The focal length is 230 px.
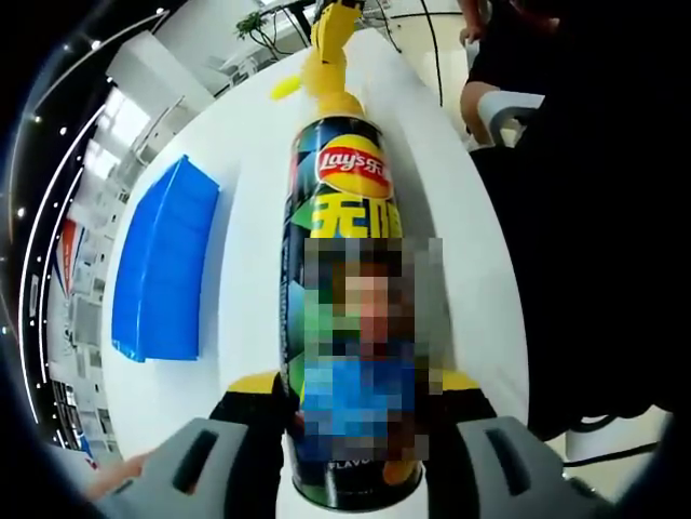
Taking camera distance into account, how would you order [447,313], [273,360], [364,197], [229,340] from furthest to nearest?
[229,340], [273,360], [447,313], [364,197]

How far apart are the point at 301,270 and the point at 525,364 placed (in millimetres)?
140

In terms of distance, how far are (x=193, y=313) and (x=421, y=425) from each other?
0.229 meters

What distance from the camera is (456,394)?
0.242 feet

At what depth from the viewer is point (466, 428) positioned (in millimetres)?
51

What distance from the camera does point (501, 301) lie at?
0.118m

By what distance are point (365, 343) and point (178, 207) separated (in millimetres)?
235

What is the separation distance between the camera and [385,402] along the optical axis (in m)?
0.069

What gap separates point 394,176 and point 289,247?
11.2 centimetres

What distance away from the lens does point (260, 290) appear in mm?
179

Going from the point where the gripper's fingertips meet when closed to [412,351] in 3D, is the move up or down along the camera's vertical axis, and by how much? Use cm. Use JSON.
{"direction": "up", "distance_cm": 1.8}

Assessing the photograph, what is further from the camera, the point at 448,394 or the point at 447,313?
the point at 447,313

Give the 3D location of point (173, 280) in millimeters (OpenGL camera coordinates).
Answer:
(-177, -17, -171)

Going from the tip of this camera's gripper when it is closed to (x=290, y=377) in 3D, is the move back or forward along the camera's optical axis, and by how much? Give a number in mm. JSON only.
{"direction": "back", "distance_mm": 46}

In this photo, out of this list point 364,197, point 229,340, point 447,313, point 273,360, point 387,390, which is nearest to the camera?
point 387,390

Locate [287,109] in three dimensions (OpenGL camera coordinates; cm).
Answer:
(-9.7, 22.6, -26.9)

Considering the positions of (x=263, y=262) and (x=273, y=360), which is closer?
(x=273, y=360)

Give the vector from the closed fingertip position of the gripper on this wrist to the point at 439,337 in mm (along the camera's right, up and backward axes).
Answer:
(54, 6, -1)

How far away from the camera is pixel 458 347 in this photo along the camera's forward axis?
0.392 feet

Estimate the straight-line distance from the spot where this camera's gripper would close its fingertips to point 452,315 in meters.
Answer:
0.066

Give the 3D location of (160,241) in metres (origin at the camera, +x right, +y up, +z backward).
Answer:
(-0.185, 0.021, -0.158)

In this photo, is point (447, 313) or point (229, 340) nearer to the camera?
point (447, 313)

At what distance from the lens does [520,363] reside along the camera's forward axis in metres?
0.101

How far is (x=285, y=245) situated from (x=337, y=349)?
0.053 metres

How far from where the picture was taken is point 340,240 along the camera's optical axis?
90 mm

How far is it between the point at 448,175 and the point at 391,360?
5.62 inches

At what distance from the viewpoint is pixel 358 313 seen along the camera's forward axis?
79mm
